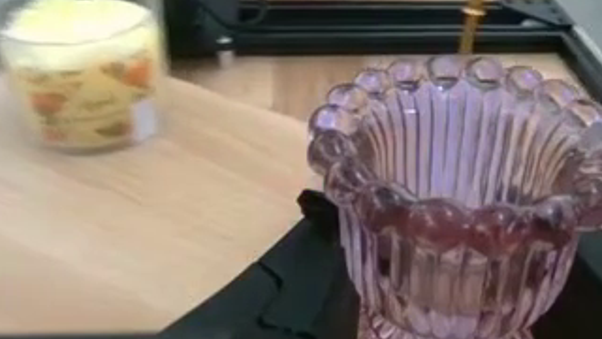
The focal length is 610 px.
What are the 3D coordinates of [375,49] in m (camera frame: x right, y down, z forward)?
(0.069, -0.109, 0.545)

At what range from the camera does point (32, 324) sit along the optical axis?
16.3cm

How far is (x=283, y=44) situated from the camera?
54.1cm

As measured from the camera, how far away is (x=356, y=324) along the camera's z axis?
0.280 feet

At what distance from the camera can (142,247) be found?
18.1 cm

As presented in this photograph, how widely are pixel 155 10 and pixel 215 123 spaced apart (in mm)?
44

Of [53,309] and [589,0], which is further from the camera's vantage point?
[589,0]

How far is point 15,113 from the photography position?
0.755 feet

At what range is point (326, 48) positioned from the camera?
545mm

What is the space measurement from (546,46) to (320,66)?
0.712 ft

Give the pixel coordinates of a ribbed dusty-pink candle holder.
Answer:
(467, 221)

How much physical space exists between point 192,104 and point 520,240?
0.611 feet

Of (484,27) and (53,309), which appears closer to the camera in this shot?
(53,309)

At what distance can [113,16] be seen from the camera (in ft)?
0.682

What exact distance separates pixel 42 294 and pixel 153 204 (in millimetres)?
39

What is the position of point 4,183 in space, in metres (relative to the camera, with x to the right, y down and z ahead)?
(-0.090, 0.004, 0.203)

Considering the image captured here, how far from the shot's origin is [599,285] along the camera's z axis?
67mm

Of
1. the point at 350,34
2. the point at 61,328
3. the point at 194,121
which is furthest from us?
the point at 350,34
